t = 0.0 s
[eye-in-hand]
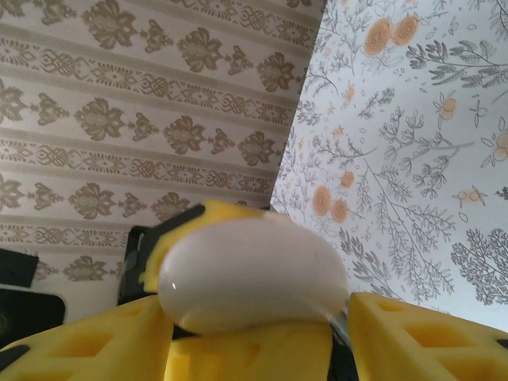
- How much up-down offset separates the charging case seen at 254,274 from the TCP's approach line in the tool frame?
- Up: 28 mm
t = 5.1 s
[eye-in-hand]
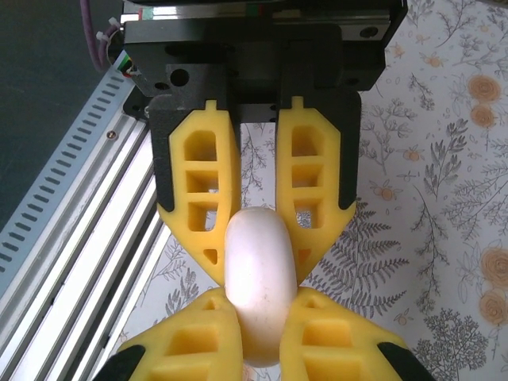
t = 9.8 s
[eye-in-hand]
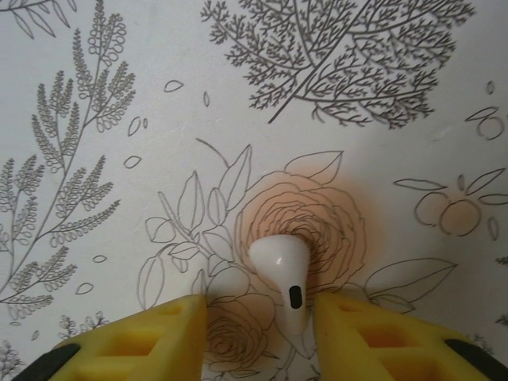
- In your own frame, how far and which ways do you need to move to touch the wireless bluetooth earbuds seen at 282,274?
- Right: 6 mm, up: 16 mm, back: 4 mm
